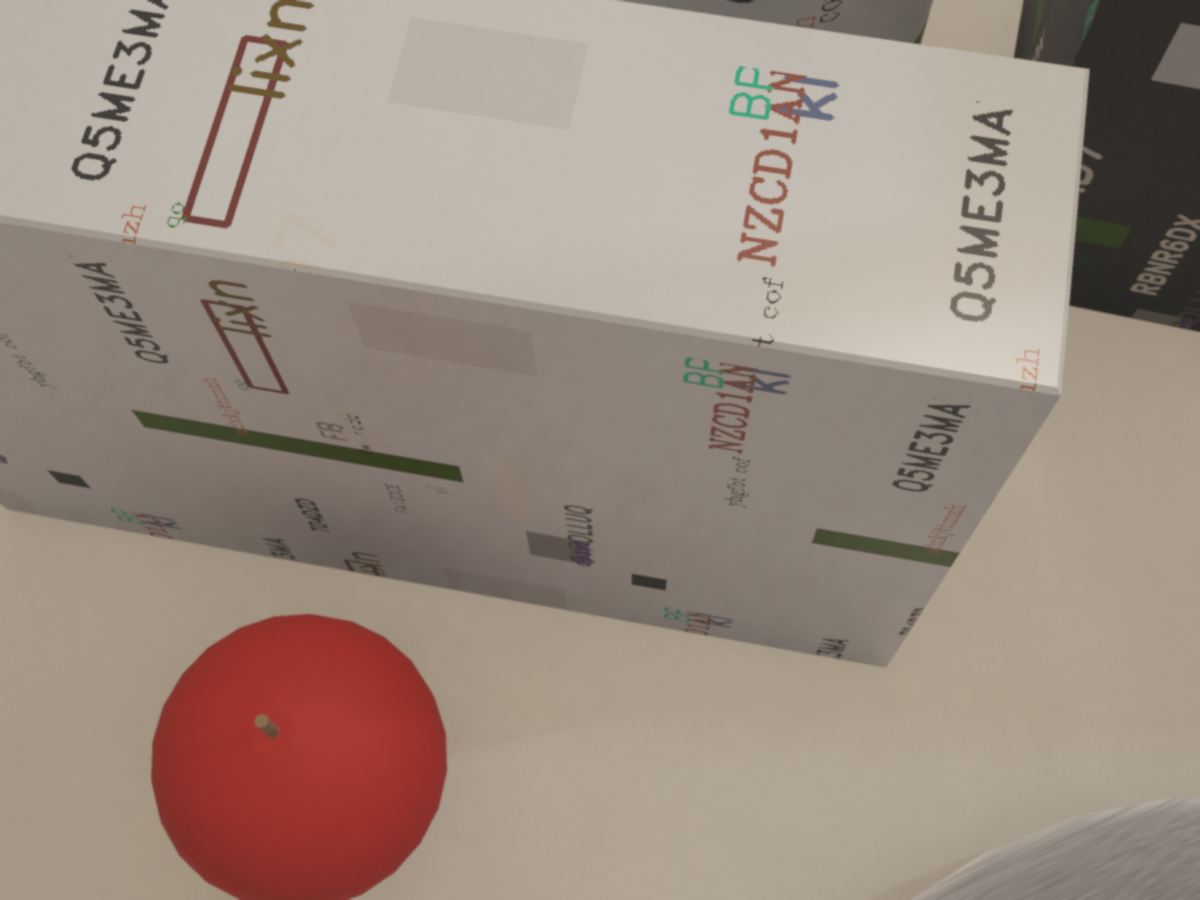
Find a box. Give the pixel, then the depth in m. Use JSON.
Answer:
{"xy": [534, 297], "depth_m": 0.218}

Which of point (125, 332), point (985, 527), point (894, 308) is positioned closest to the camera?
point (894, 308)

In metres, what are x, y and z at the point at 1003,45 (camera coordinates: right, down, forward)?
(0.110, -0.110, 0.419)

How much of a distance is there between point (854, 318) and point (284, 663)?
0.14 m

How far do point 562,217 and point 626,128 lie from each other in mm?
18

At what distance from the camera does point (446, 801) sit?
1.133 feet

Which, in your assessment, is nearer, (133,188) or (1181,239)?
(133,188)

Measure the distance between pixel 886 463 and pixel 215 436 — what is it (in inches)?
5.06

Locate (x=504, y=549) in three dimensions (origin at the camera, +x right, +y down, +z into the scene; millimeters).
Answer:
(-20, 21, 326)

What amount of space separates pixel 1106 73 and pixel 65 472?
23.2 centimetres

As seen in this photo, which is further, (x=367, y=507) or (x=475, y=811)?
(x=475, y=811)

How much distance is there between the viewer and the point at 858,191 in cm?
22.3

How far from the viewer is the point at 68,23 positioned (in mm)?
237

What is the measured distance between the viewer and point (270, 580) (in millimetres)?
365

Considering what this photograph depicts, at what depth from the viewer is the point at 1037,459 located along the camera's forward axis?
0.37m

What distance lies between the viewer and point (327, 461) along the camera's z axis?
0.968 ft

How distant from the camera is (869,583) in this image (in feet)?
0.99

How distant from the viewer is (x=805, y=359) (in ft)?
0.71
